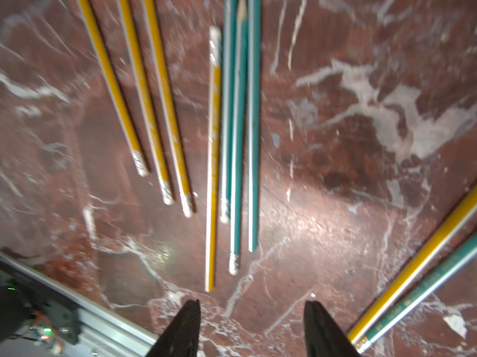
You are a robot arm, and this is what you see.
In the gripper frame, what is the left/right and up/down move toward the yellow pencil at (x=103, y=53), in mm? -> Aligning the claw with the yellow pencil at (x=103, y=53) in the gripper's frame takes 112 mm to the left and 97 mm up.
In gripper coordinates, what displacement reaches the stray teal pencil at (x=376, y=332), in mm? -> It's 86 mm to the right, 67 mm down and 32 mm forward in the gripper's frame.
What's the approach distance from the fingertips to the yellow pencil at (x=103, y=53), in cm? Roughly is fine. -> The yellow pencil at (x=103, y=53): 12 cm.
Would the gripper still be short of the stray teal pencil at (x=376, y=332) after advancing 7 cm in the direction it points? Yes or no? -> no
